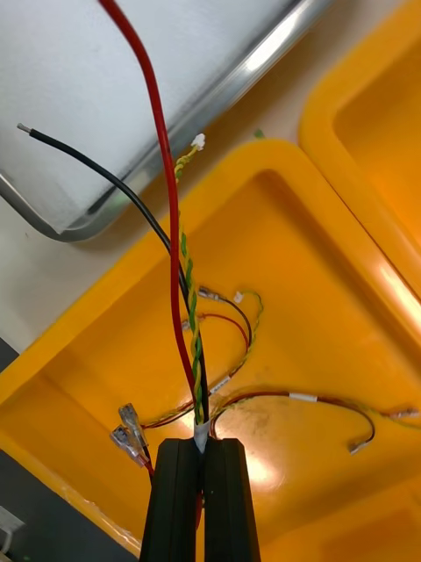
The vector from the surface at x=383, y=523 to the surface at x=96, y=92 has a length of 16.3 inches.
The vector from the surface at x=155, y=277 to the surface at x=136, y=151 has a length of 3.7 inches.
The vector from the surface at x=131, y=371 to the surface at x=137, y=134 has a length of 7.7 inches.
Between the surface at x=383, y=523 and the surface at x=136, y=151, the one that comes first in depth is the surface at x=136, y=151.
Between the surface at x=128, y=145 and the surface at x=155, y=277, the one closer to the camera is the surface at x=128, y=145.
